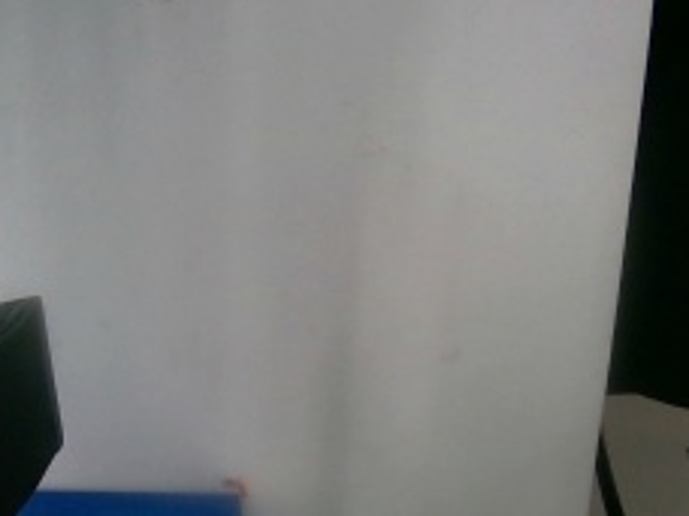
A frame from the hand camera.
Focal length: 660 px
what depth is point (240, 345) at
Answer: 24.4 centimetres
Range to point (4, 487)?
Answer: 7.5 centimetres
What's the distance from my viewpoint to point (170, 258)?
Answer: 23.7 centimetres
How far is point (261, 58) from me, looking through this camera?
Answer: 22.3 centimetres
